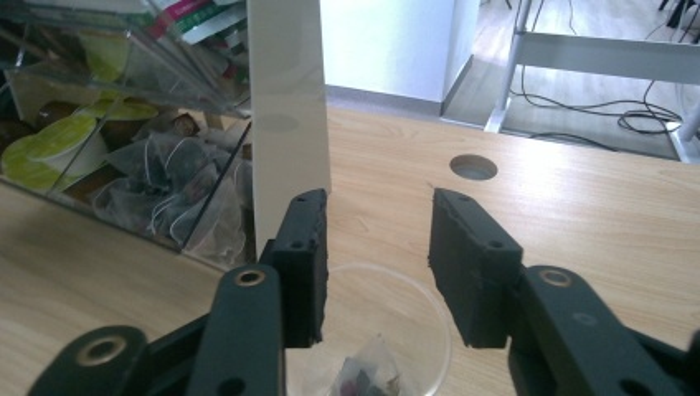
In three-dimensional space, how far apart are the cup at (388, 329) and the point at (436, 104)?
Answer:
172.3 cm
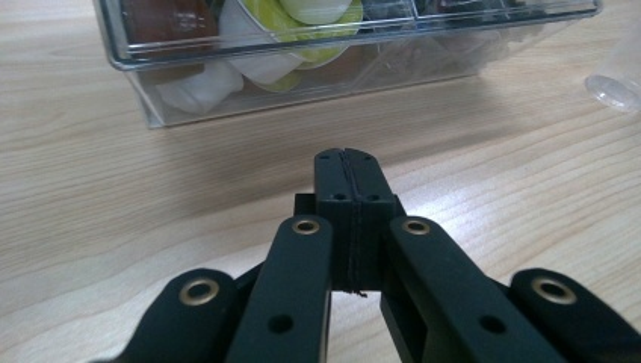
In three-dimensional space, how far apart are the point at (322, 273) and the point at (424, 83)?
Answer:
23.1 cm
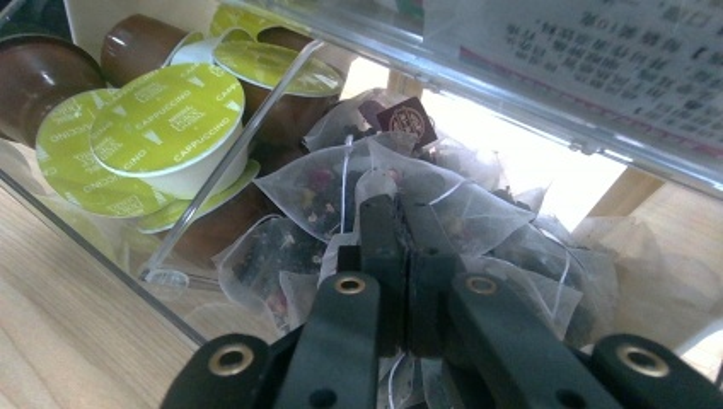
In three-dimensional space, how far apart are the point at (374, 280) and the point at (391, 217)?
Answer:
2.5 cm
